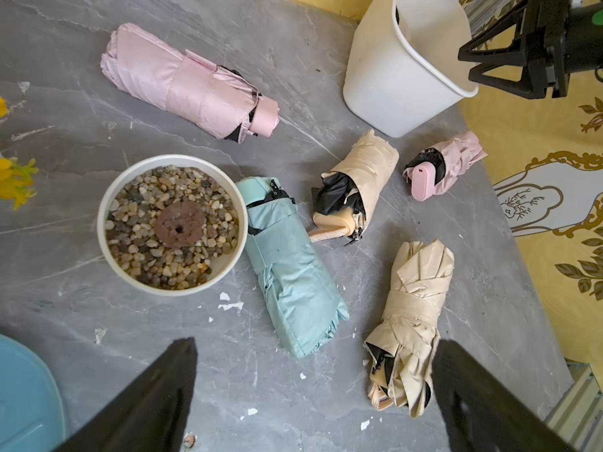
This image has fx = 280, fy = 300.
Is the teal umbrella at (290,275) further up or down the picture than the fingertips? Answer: In the picture, the teal umbrella at (290,275) appears further up.
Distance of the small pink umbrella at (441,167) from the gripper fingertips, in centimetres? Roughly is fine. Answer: Straight-line range from the fingertips to the small pink umbrella at (441,167): 39 centimetres.
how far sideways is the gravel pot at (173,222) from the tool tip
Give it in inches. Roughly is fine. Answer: Lining my fingers up with the gravel pot at (173,222) takes a sideways move of 4 inches to the left.
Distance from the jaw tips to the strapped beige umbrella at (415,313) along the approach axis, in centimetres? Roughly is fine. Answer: Looking down the gripper's axis, the fingertips are behind the strapped beige umbrella at (415,313) by 16 centimetres.
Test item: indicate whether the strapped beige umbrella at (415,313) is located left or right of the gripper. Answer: For alignment with the strapped beige umbrella at (415,313), the direction of travel is right.
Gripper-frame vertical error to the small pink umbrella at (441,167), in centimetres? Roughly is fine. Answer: The gripper's vertical error to the small pink umbrella at (441,167), expressed in its own frame, is 7 centimetres down.
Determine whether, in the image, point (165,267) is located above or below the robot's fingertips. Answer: Point (165,267) appears above the robot's fingertips in the image.
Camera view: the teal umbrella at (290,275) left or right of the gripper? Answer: The teal umbrella at (290,275) is positioned to the gripper's left.
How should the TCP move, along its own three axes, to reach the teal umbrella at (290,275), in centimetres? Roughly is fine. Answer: Using the gripper's own axes, the move from the fingertips to the teal umbrella at (290,275) is 2 centimetres to the left, 9 centimetres down and 14 centimetres forward.
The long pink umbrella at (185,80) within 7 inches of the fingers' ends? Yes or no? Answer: no
